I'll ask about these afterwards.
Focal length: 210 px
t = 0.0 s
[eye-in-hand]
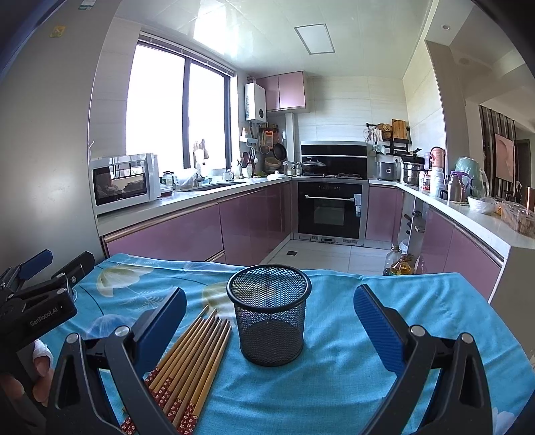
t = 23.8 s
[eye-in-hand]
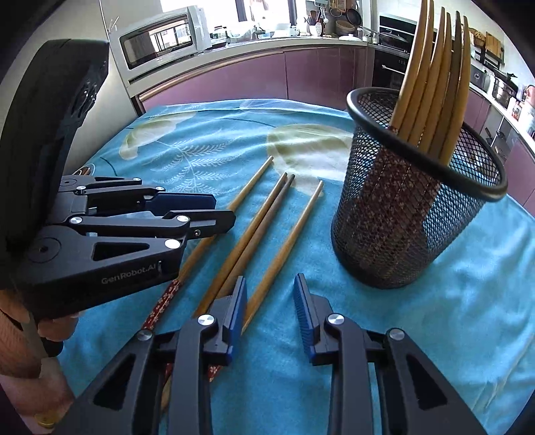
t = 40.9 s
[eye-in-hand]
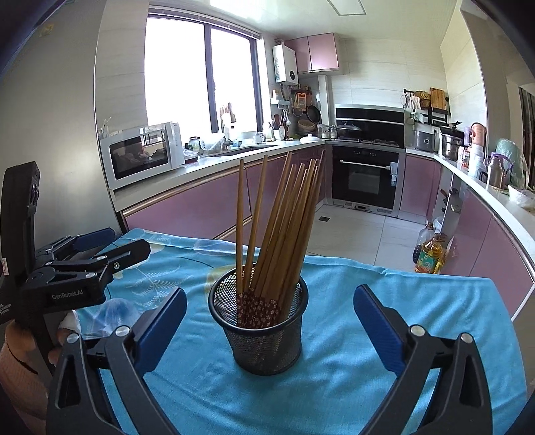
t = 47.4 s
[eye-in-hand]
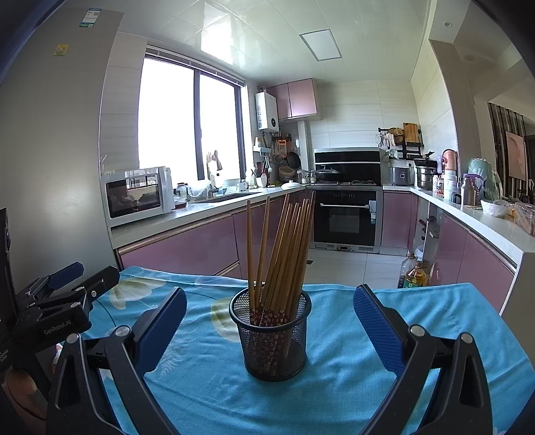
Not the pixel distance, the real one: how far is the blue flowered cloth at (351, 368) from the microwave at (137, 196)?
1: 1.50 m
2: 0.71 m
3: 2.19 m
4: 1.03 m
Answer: 4
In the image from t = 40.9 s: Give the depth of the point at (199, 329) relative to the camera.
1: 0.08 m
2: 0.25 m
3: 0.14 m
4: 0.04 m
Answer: 2
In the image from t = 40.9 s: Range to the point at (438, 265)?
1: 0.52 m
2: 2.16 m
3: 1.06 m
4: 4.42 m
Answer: 3
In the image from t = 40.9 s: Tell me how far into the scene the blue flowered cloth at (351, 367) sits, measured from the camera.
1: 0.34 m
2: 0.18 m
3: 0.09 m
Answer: 2
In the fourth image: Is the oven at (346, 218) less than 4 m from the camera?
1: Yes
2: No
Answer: 1
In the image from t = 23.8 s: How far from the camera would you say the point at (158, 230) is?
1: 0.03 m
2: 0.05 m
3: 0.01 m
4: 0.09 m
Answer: 4
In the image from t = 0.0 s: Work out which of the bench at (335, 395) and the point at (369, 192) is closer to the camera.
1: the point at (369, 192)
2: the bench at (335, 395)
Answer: 2
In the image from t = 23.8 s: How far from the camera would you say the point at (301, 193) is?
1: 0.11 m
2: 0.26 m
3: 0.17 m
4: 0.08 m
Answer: 3
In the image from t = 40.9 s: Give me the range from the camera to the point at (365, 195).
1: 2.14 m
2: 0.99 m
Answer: 1
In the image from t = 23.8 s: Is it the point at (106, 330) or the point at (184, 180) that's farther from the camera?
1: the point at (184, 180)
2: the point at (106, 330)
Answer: 1
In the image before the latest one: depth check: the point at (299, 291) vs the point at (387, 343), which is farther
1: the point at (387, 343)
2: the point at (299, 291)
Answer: 2
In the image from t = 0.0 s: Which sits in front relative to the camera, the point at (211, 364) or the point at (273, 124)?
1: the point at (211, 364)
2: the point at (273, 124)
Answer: 1
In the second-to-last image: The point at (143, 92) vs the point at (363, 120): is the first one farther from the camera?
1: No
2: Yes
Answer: 1
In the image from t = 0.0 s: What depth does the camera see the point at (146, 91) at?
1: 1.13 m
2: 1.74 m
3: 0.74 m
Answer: 1
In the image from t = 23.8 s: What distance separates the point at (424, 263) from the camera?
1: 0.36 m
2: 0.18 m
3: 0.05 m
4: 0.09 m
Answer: 4
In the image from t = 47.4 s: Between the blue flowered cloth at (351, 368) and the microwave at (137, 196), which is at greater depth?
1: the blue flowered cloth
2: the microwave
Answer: 2
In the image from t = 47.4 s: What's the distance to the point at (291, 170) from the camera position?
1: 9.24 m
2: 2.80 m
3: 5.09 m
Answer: 2
